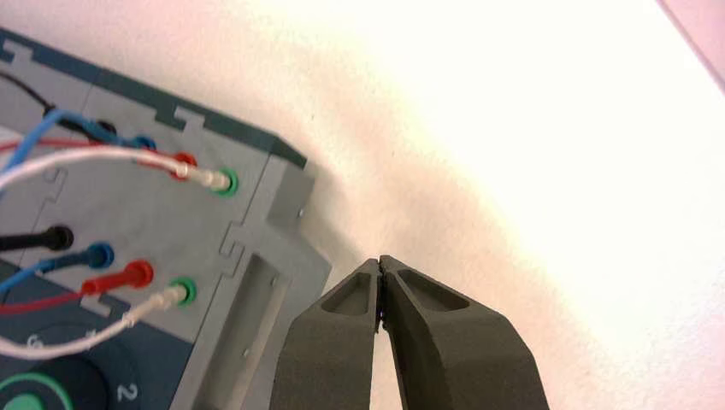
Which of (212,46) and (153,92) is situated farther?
(212,46)

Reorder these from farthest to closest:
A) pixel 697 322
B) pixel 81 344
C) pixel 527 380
pixel 697 322
pixel 81 344
pixel 527 380

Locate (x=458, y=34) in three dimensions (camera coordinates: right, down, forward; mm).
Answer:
(73, -125, 262)

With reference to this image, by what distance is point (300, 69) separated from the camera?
0.878 feet

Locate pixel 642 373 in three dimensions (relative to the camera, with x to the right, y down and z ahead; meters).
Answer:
(0.196, 0.115, 0.247)

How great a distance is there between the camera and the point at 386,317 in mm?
125

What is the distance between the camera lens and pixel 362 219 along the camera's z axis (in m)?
0.262

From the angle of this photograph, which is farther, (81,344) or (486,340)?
(81,344)

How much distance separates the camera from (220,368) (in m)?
0.192

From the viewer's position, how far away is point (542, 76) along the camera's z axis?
257 mm

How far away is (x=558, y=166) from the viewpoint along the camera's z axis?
0.255 meters

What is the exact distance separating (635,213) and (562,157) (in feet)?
0.209

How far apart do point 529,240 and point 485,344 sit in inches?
8.10

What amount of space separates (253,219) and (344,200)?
9.6cm

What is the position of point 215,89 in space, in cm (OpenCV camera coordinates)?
(-10.6, -8.8, 27.1)

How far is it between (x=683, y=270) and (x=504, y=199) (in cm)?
13.0

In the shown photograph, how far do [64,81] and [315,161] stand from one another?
0.148 m

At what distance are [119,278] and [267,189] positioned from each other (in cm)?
8.0

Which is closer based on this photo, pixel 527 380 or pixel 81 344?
pixel 527 380

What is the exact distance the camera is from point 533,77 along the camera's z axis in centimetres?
25.8

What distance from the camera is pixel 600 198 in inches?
9.94

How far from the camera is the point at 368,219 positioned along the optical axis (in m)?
0.262

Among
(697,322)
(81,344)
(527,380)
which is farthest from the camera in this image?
(697,322)
